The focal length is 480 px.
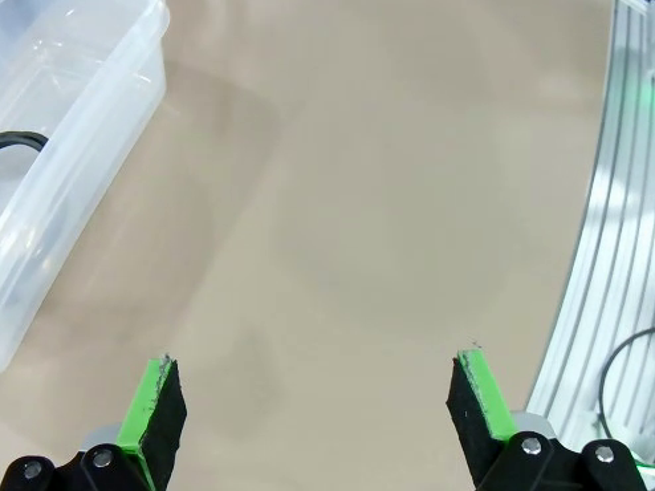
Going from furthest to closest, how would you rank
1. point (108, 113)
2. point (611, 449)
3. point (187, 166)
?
1. point (187, 166)
2. point (108, 113)
3. point (611, 449)

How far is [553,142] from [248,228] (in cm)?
29.4

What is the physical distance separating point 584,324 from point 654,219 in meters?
0.214

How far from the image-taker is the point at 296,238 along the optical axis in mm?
366

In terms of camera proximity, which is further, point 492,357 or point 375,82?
point 375,82

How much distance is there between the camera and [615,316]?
1.729 feet

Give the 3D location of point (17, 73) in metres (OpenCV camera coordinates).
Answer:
(-0.301, -0.174, 0.383)

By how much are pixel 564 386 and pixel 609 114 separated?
0.413 meters

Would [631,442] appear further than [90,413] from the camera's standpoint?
Yes

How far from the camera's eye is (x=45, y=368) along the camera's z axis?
31.8 cm

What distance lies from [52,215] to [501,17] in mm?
474

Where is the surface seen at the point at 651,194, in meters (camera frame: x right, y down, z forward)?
(0.473, -0.082, 0.589)

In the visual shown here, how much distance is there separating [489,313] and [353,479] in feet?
0.538

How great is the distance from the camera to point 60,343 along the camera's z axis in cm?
32.5

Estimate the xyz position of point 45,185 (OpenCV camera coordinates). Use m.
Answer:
(-0.170, -0.039, 0.256)

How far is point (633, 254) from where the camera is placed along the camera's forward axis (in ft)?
1.823

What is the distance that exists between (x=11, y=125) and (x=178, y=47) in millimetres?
175

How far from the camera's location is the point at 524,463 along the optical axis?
0.088 metres

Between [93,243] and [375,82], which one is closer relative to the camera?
[93,243]

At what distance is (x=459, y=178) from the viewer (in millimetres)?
395

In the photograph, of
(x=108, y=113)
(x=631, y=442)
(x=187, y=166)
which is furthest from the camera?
(x=631, y=442)

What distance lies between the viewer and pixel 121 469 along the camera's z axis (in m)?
0.088

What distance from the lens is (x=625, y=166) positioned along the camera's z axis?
59.7cm
